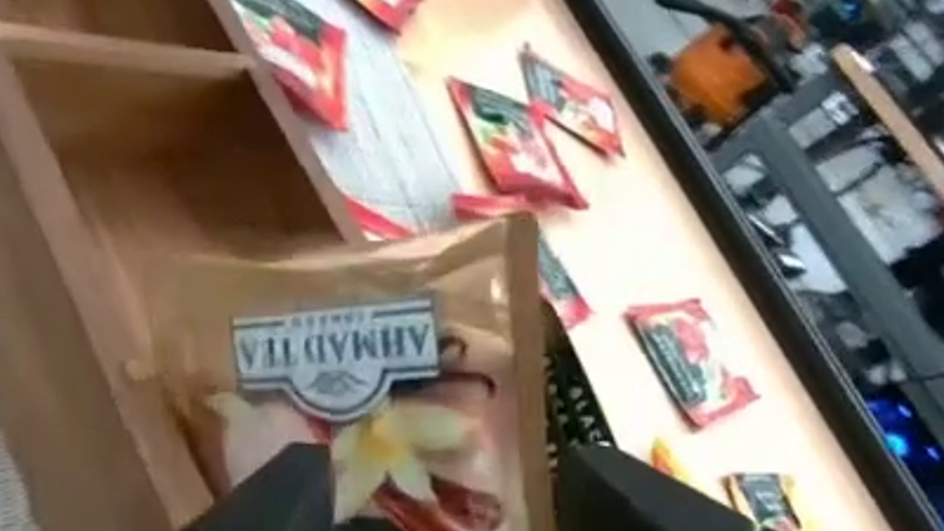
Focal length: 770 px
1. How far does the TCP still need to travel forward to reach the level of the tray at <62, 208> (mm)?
~38 mm.
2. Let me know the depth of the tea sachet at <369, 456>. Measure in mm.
~118 mm.
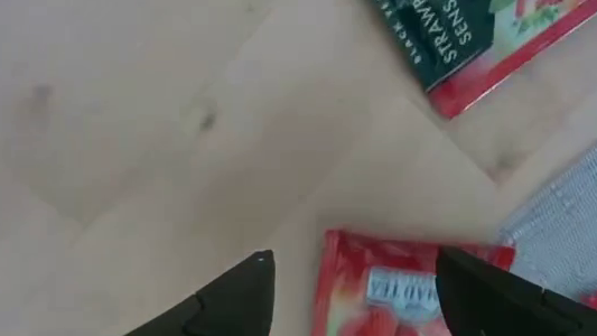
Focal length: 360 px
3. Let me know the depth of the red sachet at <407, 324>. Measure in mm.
~121 mm.
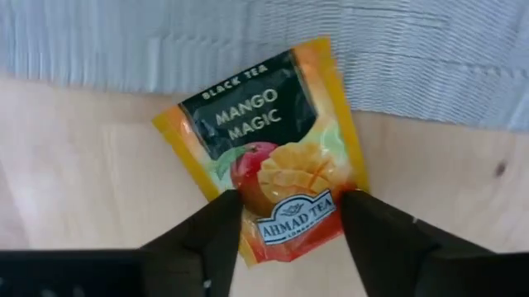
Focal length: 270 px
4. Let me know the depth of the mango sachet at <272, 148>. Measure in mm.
~90 mm.
